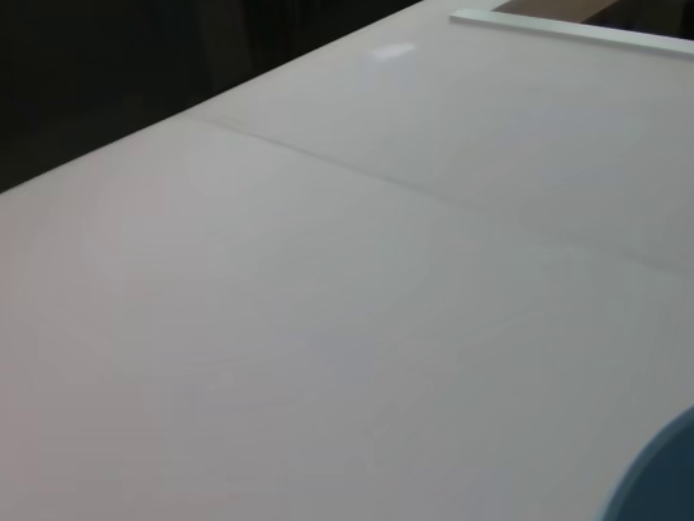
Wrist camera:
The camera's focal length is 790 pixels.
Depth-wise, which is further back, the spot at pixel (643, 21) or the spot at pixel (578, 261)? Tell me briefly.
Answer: The spot at pixel (643, 21), by depth.
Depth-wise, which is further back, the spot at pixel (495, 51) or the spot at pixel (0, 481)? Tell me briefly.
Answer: The spot at pixel (495, 51), by depth.
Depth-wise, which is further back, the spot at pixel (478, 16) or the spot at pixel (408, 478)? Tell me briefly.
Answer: The spot at pixel (478, 16), by depth.
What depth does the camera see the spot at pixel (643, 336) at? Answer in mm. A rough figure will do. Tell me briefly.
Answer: I'd say 686 millimetres.
